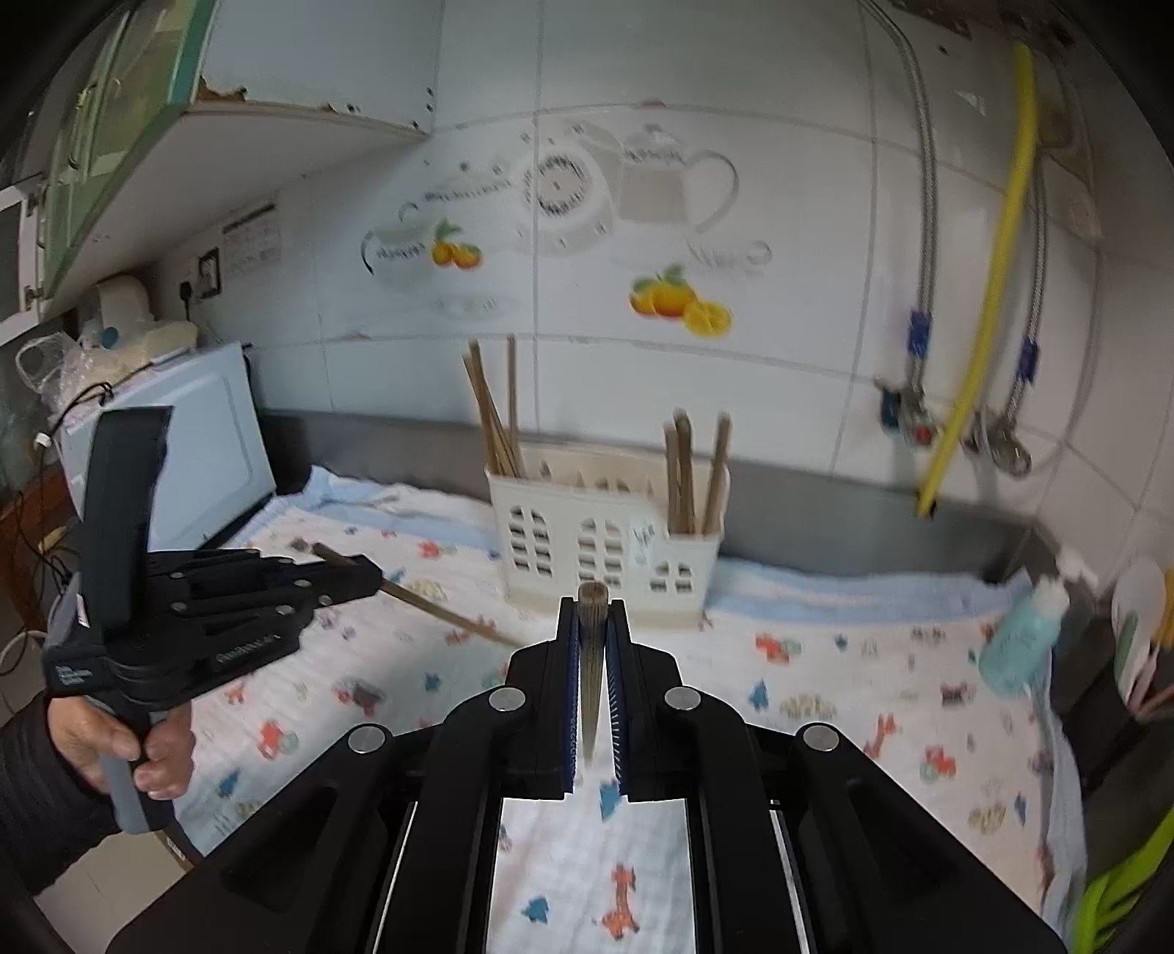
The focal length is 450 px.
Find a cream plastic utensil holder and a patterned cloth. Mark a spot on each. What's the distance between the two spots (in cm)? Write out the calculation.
Cream plastic utensil holder: pixel (588, 514), depth: about 35.0 cm
Patterned cloth: pixel (593, 872), depth: about 21.3 cm
Difference across the image: about 22.4 cm
Depth difference = 35.0 - 21.3 = 13.7 cm
Distance = sqrt(difference across the image^2 + depth difference^2) = sqrt(22.4^2 + 13.7^2) = 26.3 cm
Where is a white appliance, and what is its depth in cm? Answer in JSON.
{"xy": [218, 472], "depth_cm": 47.9}
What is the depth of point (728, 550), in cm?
48.8
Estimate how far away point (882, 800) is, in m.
0.05
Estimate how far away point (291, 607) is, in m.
0.16
